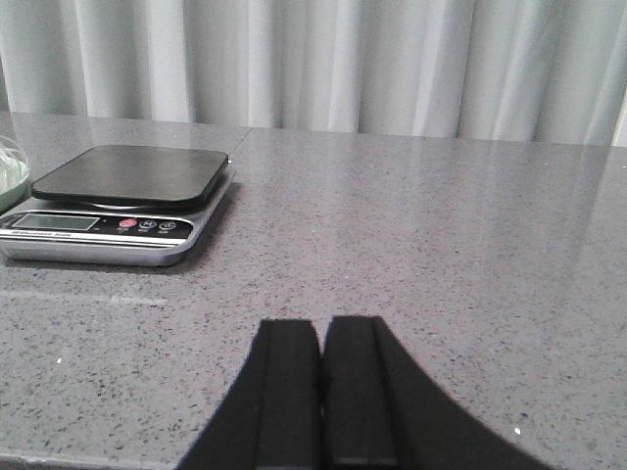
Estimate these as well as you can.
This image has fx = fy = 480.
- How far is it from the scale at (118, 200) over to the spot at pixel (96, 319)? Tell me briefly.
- Around 11.7 centimetres.
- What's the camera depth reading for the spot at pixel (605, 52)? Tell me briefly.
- Depth: 72.1 centimetres.
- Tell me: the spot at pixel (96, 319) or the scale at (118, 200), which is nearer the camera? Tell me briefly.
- The spot at pixel (96, 319) is closer to the camera.
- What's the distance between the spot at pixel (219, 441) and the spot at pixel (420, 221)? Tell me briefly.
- Estimated: 39.5 centimetres.
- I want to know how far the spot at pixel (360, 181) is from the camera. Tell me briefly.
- About 54.7 centimetres from the camera.
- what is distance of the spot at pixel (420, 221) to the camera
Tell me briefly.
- 44.6 centimetres.
